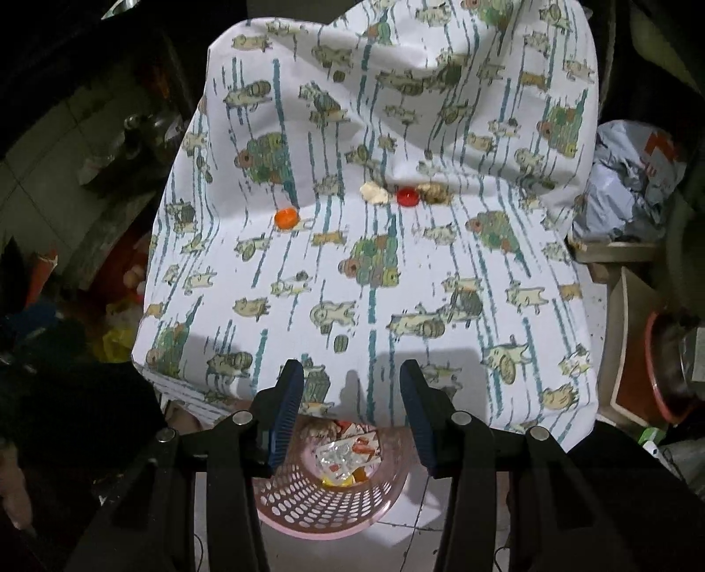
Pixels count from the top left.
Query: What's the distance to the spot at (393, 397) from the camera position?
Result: 21.0 centimeters, roughly.
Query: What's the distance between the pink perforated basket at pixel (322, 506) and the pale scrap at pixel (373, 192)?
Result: My estimate is 47.9 centimeters.
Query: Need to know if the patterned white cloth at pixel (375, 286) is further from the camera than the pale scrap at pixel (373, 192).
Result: no
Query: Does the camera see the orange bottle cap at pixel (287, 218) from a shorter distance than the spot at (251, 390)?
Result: no
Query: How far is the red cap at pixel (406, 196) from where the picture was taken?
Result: About 33.6 centimeters from the camera.
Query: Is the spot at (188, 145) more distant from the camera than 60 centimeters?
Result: no
